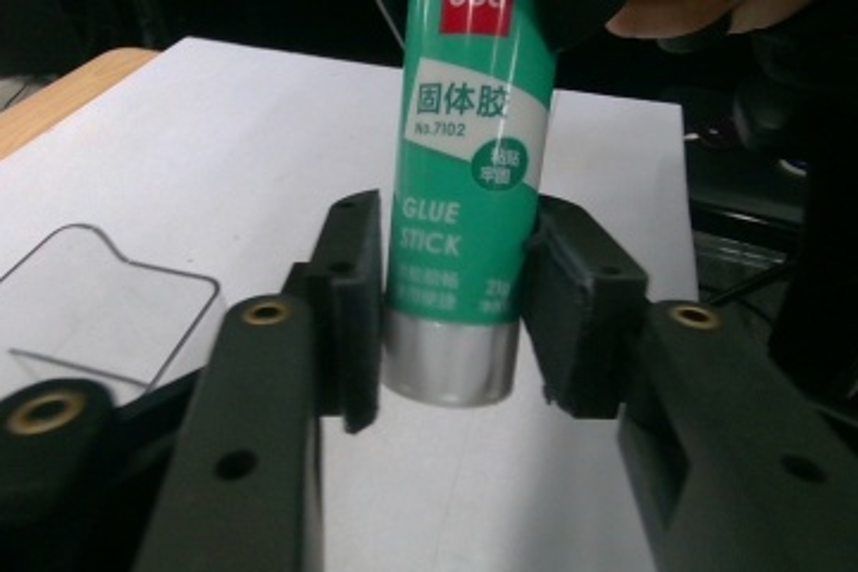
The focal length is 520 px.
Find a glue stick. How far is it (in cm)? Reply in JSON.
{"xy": [477, 67], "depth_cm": 8.9}
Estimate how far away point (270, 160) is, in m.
0.395
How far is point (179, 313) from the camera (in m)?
0.200
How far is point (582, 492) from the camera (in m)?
0.223
